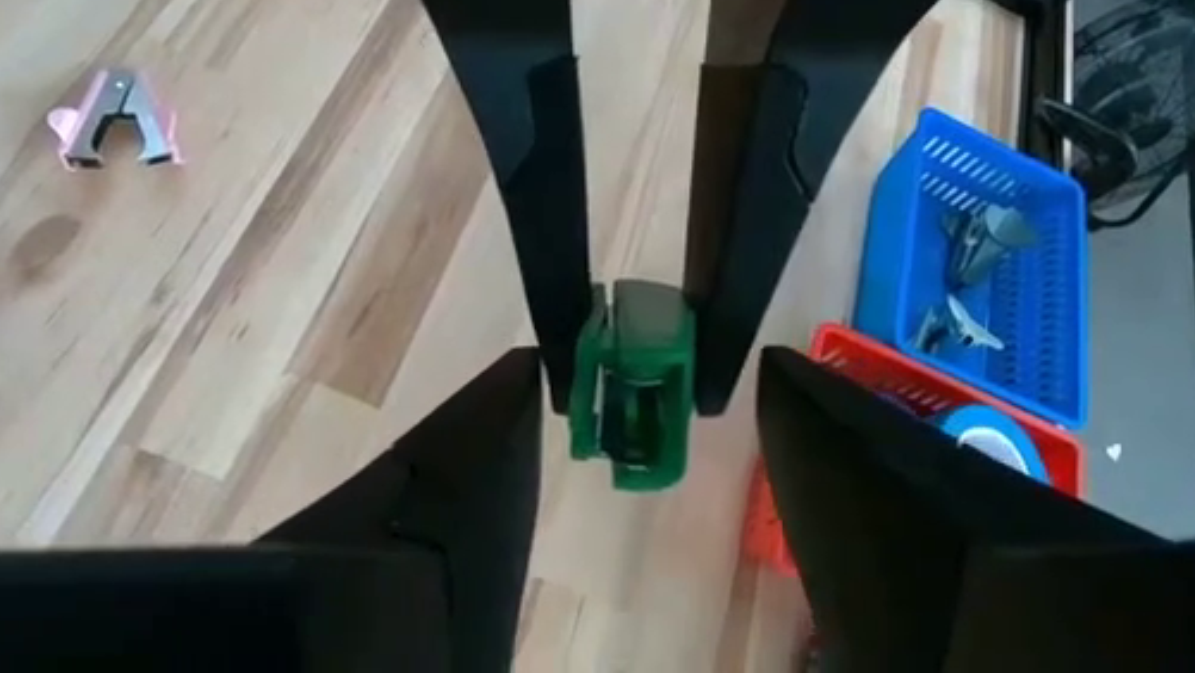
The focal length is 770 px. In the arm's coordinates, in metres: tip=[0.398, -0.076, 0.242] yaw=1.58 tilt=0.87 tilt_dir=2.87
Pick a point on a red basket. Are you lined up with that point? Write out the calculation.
Red basket: at (845, 352)
Going straight down, the gripper lands at: (661, 373)
Offset right in the picture ≈ 0.180 m
Offset up in the picture ≈ 0.085 m
Picture right, in the arm's axes = (cos(yaw), sin(yaw)) = (cos(1.58), sin(1.58)) = (-0.009, 1.000)
Picture up, in the arm's axes = (-sin(yaw), cos(yaw)) = (-1.000, -0.009)
Move = offset right × picture right + offset up × picture up = 0.180 × (-0.009, 1.000) + 0.085 × (-1.000, -0.009) = (-0.087, 0.179) m
New position = tip + move = (0.398, -0.076) + (-0.087, 0.179) = (0.311, 0.103) m
Distance to move = √((-0.087)² + 0.179²) = 0.199 m
Lined up (within 0.02 m)? 0.199 ≥ 0.02, so no
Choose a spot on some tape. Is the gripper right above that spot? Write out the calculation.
Tape: at (993, 433)
Going straight down, the gripper lands at: (661, 373)
Offset right in the picture ≈ 0.233 m
Offset up in the picture ≈ 0.046 m (measured parallel to the ground, though from here the point appears below the landing spot)
Picture right, in the arm's axes = (cos(yaw), sin(yaw)) = (cos(1.58), sin(1.58)) = (-0.009, 1.000)
Picture up, in the arm's axes = (-sin(yaw), cos(yaw)) = (-1.000, -0.009)
Move = offset right × picture right + offset up × picture up = 0.233 × (-0.009, 1.000) + 0.046 × (-1.000, -0.009) = (-0.048, 0.233) m
New position = tip + move = (0.398, -0.076) + (-0.048, 0.233) = (0.350, 0.157) m
Distance to move = √((-0.048)² + 0.233²) = 0.238 m
Lined up (within 0.02 m)? 0.238 ≥ 0.02, so no
